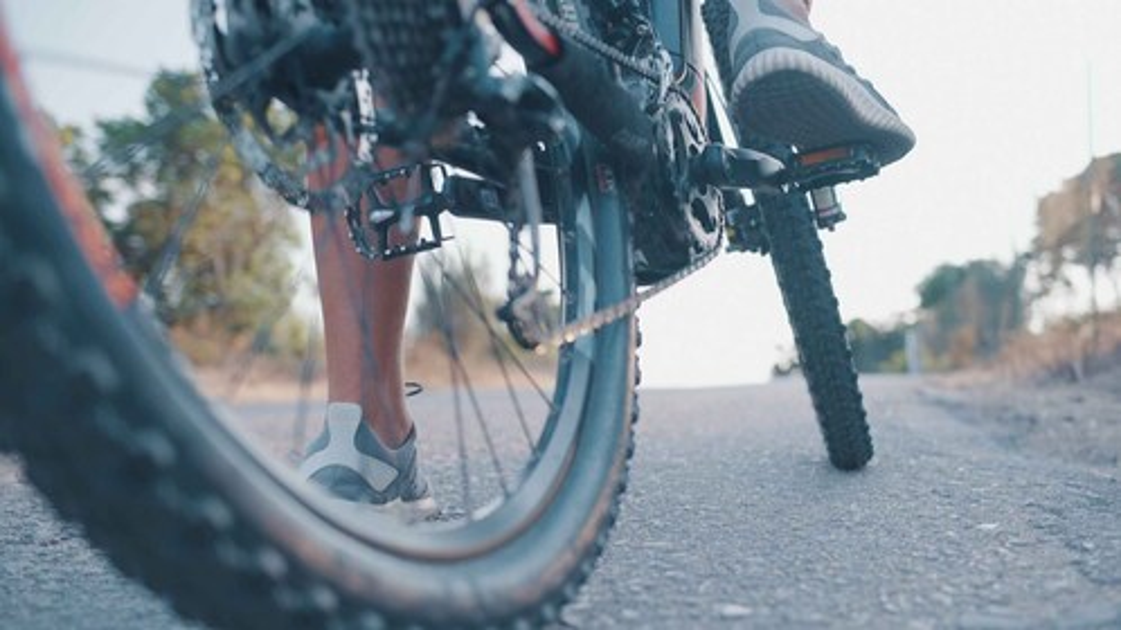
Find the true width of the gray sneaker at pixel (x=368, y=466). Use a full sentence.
The gray sneaker at pixel (x=368, y=466) has a width of 0.4 ft.

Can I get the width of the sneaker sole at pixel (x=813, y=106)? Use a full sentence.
The real width of the sneaker sole at pixel (x=813, y=106) is roughly 0.4 ft.

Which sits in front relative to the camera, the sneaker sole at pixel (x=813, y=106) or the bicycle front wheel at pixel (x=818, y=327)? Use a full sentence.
From the camera's viewpoint, the closer of the sneaker sole at pixel (x=813, y=106) and the bicycle front wheel at pixel (x=818, y=327) is the sneaker sole.

